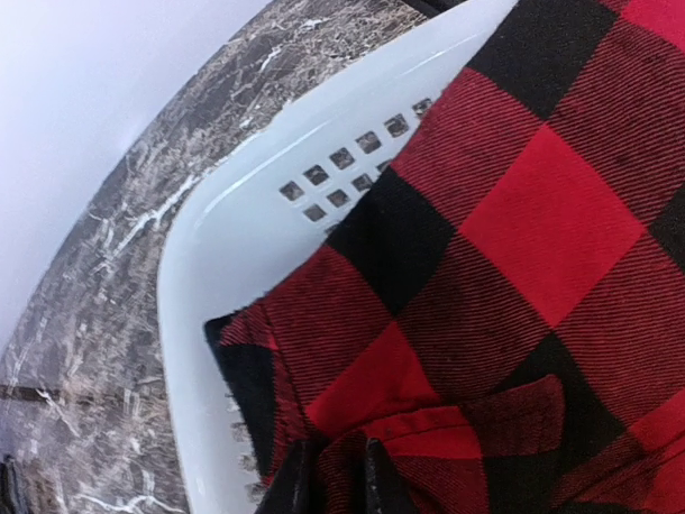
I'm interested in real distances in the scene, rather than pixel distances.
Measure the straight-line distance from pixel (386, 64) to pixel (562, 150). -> Somewhere around 2.2 in.
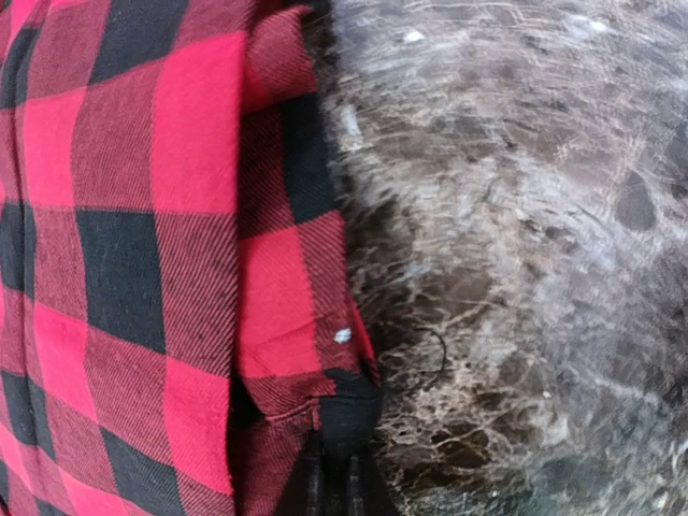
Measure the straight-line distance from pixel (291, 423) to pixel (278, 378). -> Somewhere around 0.7 in.
